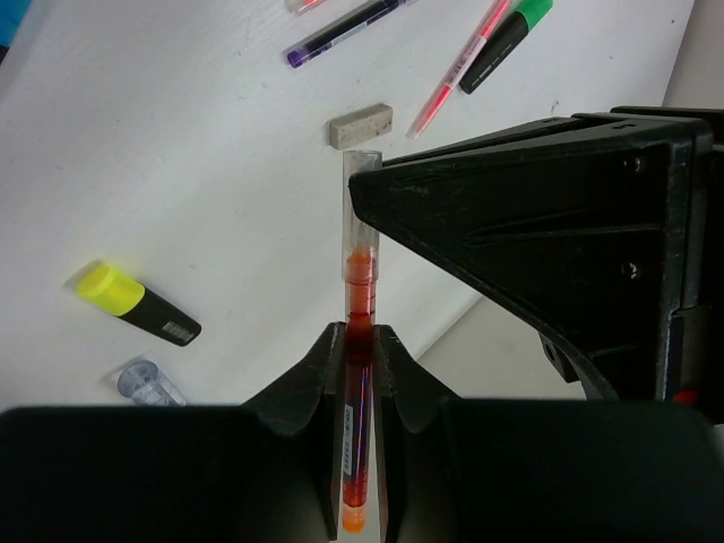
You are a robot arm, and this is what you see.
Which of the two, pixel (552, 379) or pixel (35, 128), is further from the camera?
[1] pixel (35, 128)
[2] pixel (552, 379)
2
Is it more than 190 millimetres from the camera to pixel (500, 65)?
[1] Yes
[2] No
1
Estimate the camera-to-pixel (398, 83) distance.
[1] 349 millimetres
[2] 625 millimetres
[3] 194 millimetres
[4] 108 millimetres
1
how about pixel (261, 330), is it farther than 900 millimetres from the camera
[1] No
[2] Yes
1
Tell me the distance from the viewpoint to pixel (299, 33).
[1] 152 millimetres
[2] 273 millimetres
2
